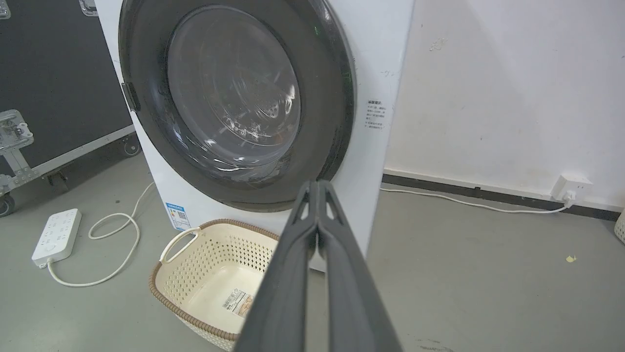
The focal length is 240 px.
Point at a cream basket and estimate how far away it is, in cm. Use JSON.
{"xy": [205, 280], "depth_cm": 63.8}
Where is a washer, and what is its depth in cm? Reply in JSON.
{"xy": [259, 79], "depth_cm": 45.7}
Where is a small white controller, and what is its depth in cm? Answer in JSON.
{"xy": [55, 245], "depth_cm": 71.2}
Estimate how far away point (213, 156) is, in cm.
54.7
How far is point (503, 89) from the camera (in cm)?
75.3
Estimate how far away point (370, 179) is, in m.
0.451
